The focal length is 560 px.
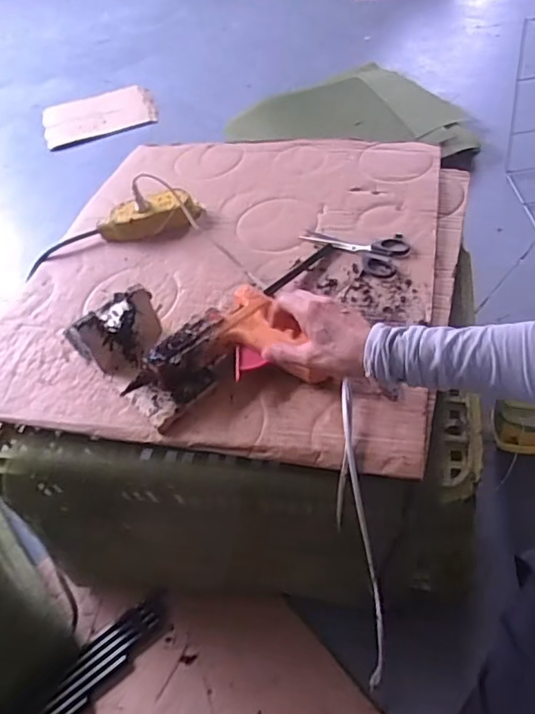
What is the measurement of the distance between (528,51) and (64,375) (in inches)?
41.89

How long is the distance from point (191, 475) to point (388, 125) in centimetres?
111.2

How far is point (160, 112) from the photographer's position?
1.73 meters

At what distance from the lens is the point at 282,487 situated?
0.63 metres

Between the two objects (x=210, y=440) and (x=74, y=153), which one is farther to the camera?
(x=74, y=153)

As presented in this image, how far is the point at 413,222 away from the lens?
73.6 cm

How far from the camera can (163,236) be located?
81.2 centimetres

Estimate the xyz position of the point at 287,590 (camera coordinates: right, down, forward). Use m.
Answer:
(0.035, 0.295, 0.805)

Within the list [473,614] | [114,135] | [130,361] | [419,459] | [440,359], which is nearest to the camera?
[440,359]

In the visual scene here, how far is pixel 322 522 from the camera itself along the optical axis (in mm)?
672

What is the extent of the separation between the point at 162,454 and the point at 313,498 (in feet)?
0.55

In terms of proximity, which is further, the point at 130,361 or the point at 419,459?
the point at 130,361

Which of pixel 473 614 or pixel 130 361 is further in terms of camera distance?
pixel 473 614

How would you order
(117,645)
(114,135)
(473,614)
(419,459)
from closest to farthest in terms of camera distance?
(419,459)
(473,614)
(117,645)
(114,135)

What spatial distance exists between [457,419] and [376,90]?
1231 mm

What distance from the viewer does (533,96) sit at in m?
1.10

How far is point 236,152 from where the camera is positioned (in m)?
0.93

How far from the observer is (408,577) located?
0.78 m

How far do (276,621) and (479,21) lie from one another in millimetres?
1982

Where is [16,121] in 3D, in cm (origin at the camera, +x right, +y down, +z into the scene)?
(-76.1, -73.6, 175.5)

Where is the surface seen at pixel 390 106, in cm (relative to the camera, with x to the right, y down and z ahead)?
(34.4, -70.7, 144.0)

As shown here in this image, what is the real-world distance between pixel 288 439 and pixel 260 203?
1.301 ft

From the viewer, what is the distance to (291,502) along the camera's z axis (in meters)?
0.66
